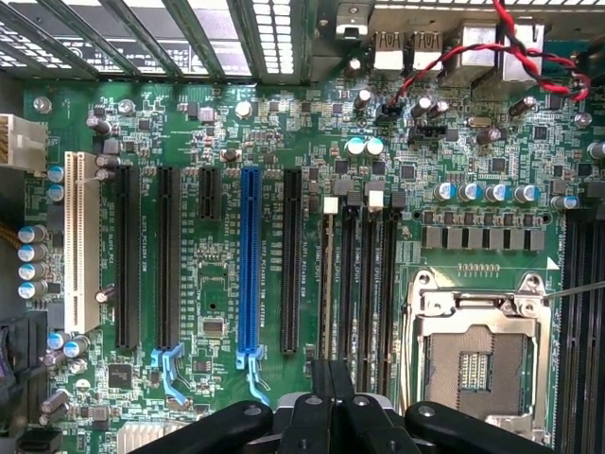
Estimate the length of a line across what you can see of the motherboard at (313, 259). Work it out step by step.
Physical span ≈ 27.2 cm
Edges: (29, 265), (564, 255)
Span in pixels = √((564 - 29)² + (265 - 255)²) = 535 px
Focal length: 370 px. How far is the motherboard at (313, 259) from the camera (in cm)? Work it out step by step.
Depth = focal length · physical span / span in pixels = 370 · 27.2 / 535 = 18.8 cm
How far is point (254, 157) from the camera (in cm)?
19.0
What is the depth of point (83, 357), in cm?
19.3
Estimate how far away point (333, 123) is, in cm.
18.9
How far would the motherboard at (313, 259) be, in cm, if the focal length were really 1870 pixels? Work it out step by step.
Depth = focal length · physical span / span in pixels = 1870 · 27.2 / 535 = 95.1 cm
